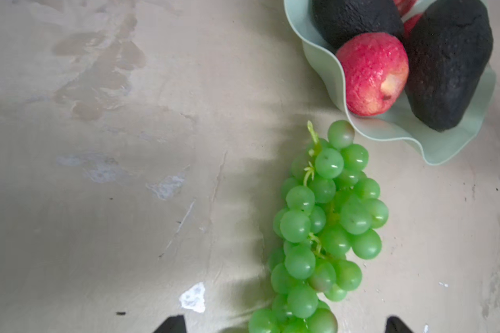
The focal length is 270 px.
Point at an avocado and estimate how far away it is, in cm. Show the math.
Position in the image: (450, 41)
Endpoints: (405, 41), (481, 74)
Apparent span = sqrt((481 - 405)**2 + (74 - 41)**2) = 83 px
True span ~ 5.9 cm
Depth = focal length * true span / apparent span = 270 * 5.9 / 83 = 19.2 cm
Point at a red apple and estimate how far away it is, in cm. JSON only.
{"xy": [373, 58], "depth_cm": 18.4}
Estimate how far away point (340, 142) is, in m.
0.18
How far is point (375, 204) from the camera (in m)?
0.17
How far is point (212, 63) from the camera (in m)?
0.20
